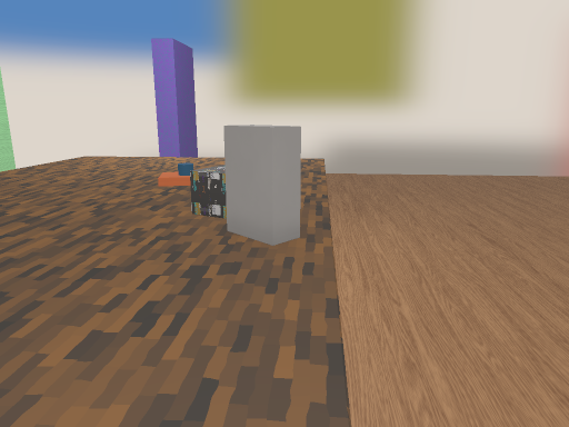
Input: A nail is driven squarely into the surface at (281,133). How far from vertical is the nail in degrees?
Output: 90
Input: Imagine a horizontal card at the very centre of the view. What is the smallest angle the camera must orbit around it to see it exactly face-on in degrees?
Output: 76
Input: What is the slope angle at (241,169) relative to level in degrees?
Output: 90
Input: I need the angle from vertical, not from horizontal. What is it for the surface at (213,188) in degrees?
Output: 0
